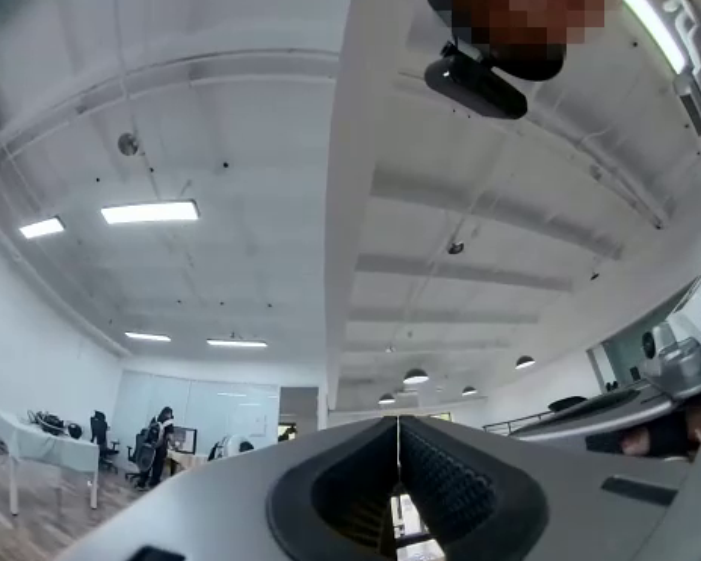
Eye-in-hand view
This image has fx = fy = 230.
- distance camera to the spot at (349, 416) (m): 6.370
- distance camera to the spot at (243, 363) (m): 5.325
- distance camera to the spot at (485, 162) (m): 2.311
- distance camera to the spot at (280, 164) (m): 2.555
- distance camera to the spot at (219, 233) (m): 3.293
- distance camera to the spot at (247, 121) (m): 2.158
